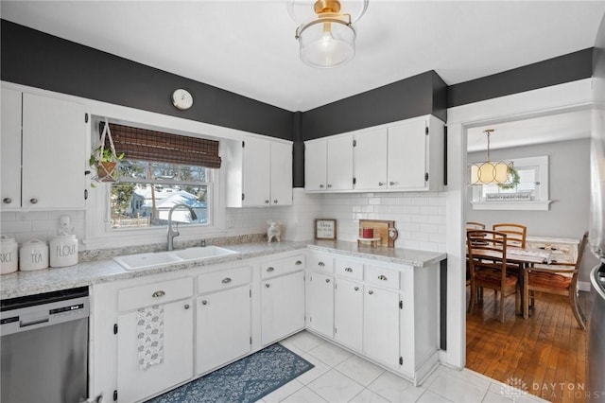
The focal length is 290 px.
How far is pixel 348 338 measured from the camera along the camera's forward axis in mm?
2674

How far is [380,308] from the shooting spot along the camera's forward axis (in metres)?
2.43

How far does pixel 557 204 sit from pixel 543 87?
3.90 meters

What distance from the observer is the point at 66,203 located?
1.94m

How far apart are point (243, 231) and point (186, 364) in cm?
146

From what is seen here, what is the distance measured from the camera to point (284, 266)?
9.40ft

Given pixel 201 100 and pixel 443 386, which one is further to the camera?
pixel 201 100

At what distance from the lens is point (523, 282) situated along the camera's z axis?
358 centimetres

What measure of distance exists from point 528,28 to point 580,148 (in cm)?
427

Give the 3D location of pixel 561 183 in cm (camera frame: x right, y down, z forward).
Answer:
(445, -30, 493)

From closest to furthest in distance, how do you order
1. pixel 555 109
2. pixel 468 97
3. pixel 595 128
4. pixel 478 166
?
pixel 595 128
pixel 555 109
pixel 468 97
pixel 478 166

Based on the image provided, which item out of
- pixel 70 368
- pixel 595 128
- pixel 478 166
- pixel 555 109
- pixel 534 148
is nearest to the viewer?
pixel 595 128

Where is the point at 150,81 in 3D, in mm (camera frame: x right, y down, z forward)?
(-1271, -1002, 2400)

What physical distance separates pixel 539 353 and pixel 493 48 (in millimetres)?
2739

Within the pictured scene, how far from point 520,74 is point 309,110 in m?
2.04

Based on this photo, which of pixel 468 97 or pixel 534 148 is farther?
pixel 534 148

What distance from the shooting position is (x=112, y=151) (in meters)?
2.16

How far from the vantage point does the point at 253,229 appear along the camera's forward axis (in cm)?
341

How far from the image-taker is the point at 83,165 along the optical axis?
2.02 meters

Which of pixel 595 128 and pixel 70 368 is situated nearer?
pixel 595 128

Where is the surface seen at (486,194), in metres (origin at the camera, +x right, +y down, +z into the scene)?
(3.76, -0.14, 5.86)

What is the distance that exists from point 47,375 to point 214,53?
7.56ft

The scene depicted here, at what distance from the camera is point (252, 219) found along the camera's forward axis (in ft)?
11.2
